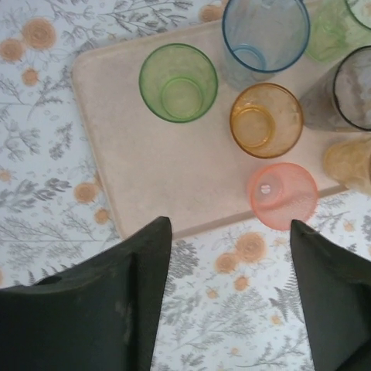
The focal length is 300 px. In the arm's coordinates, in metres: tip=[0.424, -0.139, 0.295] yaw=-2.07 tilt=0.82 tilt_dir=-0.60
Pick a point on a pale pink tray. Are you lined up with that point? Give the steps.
Pale pink tray: at (141, 166)
Spot straight below the gripper: (210, 188)
Gap right in the picture ≈ -0.094 m
Gap up in the picture ≈ 0.031 m
Picture right, in the arm's axes = (cos(yaw), sin(yaw)) = (cos(-2.07), sin(-2.07)) = (-0.479, -0.878)
Picture up, in the arm's axes = (-sin(yaw), cos(yaw)) = (0.878, -0.479)
Move = gap right × picture right + gap up × picture up = -0.094 × (-0.479, -0.878) + 0.031 × (0.878, -0.479) = (0.072, 0.068) m
Target = tip + move = (0.424, -0.139) + (0.072, 0.068) = (0.496, -0.071) m
Length of the move = √(0.072² + 0.068²) = 0.099 m
Lined up (within 0.02 m)? 0.099 ≥ 0.02, so no
